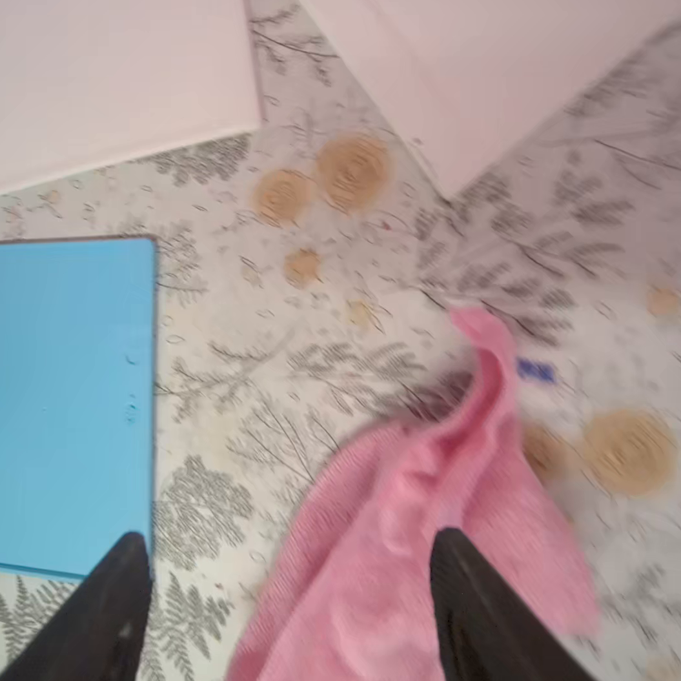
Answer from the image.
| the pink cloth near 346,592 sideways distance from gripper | 0.027 metres to the right |
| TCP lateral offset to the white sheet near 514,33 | 0.111 metres to the right |
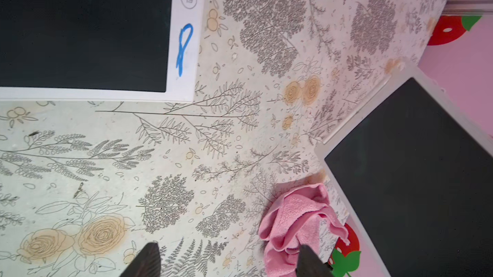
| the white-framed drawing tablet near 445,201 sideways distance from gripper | 0.199 metres to the right |
